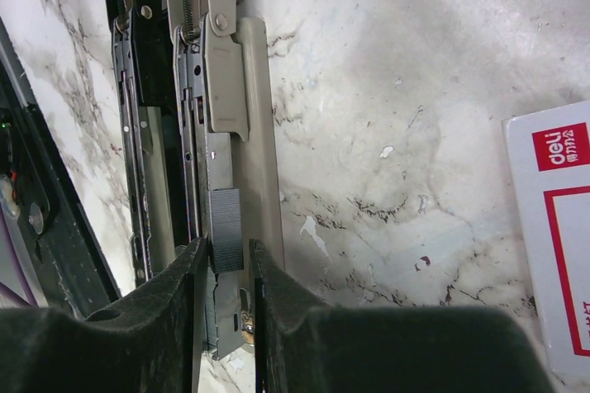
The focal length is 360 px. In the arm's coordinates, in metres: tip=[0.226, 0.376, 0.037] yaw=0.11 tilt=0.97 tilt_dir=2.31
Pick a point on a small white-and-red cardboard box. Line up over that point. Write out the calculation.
Small white-and-red cardboard box: at (549, 149)
Where the gripper would land: (230, 245)
Offset right in the picture ≈ 0.098 m
Offset up in the picture ≈ 0.038 m
Picture right, in the arm's axes = (cos(yaw), sin(yaw)) = (cos(0.11), sin(0.11)) = (0.994, 0.110)
Picture up, in the arm's axes = (-sin(yaw), cos(yaw)) = (-0.110, 0.994)
Move = offset right × picture right + offset up × picture up = 0.098 × (0.994, 0.110) + 0.038 × (-0.110, 0.994) = (0.093, 0.049) m
Goal = tip + move = (0.226, 0.376) + (0.093, 0.049) = (0.319, 0.425) m
Length of the move = √(0.093² + 0.049²) = 0.105 m
Lined up before the move (within 0.02 m)? 0.105 ≥ 0.02, so no
